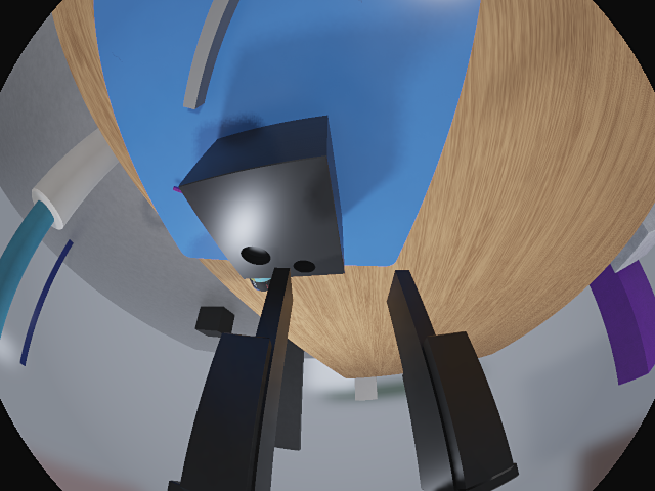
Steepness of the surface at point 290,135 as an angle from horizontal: 90 degrees
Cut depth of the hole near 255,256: 0.007 m
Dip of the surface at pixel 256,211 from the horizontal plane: 0 degrees
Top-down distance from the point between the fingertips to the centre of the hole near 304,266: 0.033 m
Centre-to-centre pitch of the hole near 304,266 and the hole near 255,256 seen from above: 0.034 m
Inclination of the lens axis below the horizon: 39 degrees
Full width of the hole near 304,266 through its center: 0.015 m
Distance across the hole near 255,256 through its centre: 0.021 m
